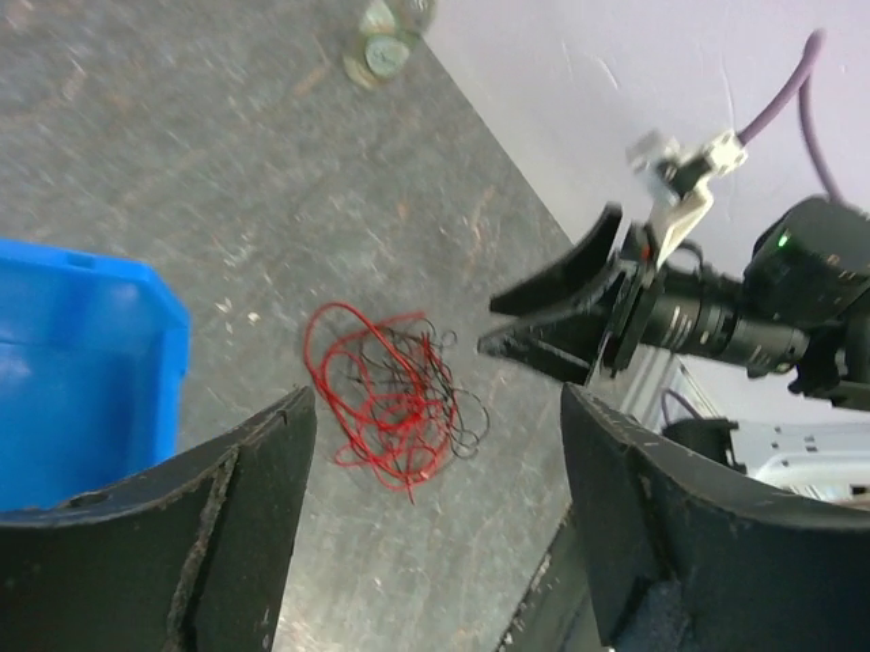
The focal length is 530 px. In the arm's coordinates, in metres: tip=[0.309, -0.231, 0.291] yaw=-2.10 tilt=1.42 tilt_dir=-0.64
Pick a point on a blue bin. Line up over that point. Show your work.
Blue bin: pixel (95, 332)
Where the gripper would land: (192, 529)
Gap right in the image ≈ -0.089 m
Gap up in the image ≈ 0.102 m
Image right, in the arm's axes = (cos(yaw), sin(yaw)) = (cos(-2.10), sin(-2.10)) = (-0.505, -0.863)
Image up, in the arm's axes = (-sin(yaw), cos(yaw)) = (0.863, -0.505)
Move = gap right × image right + gap up × image up = -0.089 × (-0.505, -0.863) + 0.102 × (0.863, -0.505) = (0.133, 0.025) m
New position = tip + move = (0.309, -0.231) + (0.133, 0.025) = (0.442, -0.206) m
Length of the move = √(0.133² + 0.025²) = 0.135 m
Lined up before the move (within 0.02 m)? 0.135 ≥ 0.02, so no
